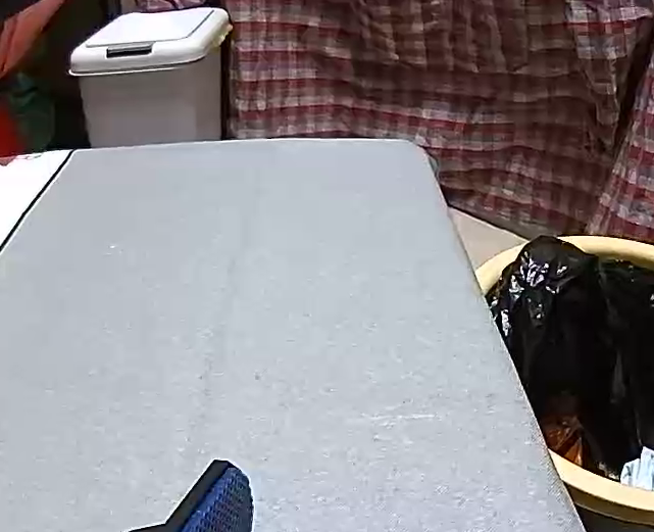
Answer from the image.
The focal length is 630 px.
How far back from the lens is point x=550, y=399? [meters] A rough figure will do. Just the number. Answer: 0.55
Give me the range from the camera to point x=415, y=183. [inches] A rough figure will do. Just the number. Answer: 20
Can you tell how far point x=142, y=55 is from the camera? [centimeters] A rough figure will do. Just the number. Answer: 75
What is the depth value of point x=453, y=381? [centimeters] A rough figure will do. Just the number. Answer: 33
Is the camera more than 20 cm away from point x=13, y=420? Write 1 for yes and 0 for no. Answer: 1
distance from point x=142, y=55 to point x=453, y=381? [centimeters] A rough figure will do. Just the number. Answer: 62
